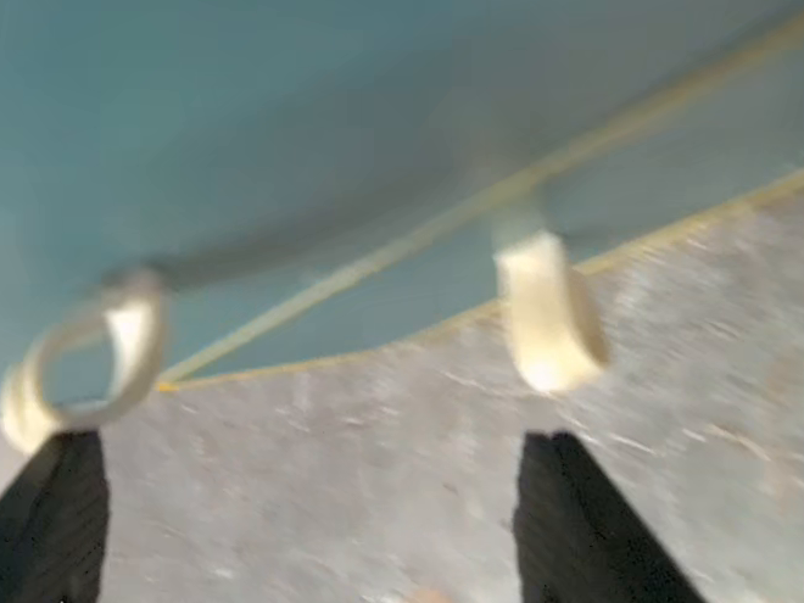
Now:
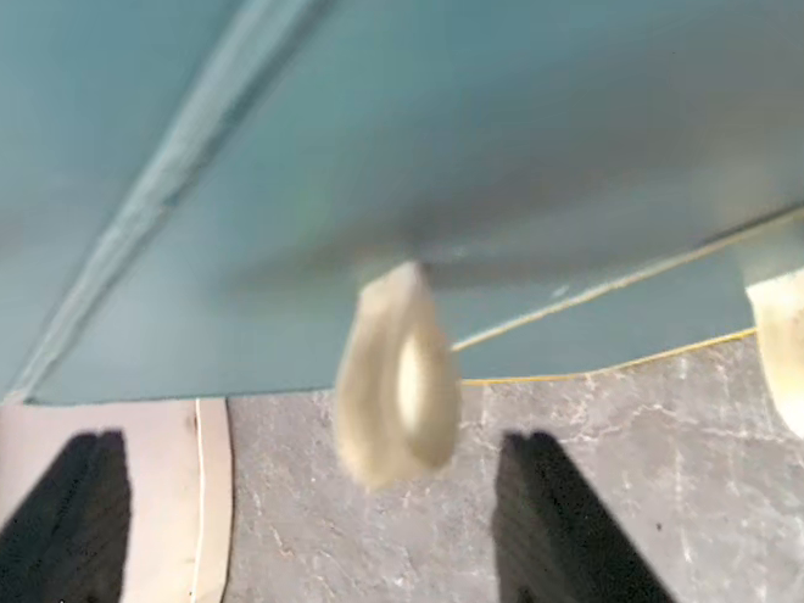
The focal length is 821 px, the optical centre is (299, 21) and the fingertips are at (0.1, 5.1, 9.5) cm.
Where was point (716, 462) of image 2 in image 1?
[496, 420]
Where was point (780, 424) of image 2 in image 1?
[528, 381]
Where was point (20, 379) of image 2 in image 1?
out of view
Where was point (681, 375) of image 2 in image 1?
[466, 342]
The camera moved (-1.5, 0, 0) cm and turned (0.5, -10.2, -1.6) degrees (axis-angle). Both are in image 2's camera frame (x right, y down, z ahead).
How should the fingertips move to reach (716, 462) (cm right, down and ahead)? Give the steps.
In image 1: (496, 420)
Lens distortion: small
Corrected for the turn = (496, 420) rotated by (-0.5, 10.2, 1.6) degrees = (648, 461)
Disparity in x = 648 − 716 = -68 px
Pixels from centre = 648 − 299 = 349 px
Depth = (focal length × move right − pixels from centre × move ahead) ÷ disparity = (821 × (-1.5) − 349 × 0) ÷ (-68) = (-1231.5 − 0) ÷ (-68) = -1231.5 ÷ (-68) = 18.1 cm
Right of the camera ≈ 9.2 cm
Down from the camera ≈ 9.1 cm
From the fingertips = (right, down, depth) − fingertips = (9.2, 9.1, 18.1) − (0.1, 5.1, 9.5) = (9.1, 4.0, 8.6) cm
Between the fingers? no
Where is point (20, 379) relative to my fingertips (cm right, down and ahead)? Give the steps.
In image 1: out of view, so can't triangulate
Estimated depth ≈ 13.5 cm
Right of the camera ≈ -4.6 cm
Down from the camera ≈ 5.5 cm
From the fingertips = (right, down, depth) − fingertips = (-4.6, 5.5, 13.5) − (0.1, 5.1, 9.5) = (-4.7, 0.4, 4.0) cm
Between the fingers? no
